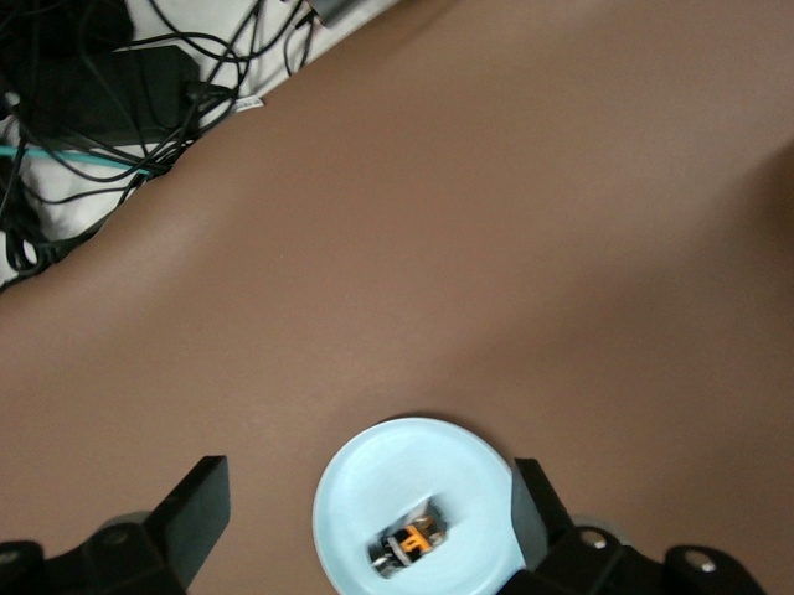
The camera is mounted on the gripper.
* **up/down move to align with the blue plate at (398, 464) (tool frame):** down by 0.103 meters
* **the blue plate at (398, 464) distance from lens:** 0.425 meters
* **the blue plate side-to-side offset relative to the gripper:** right by 0.008 meters
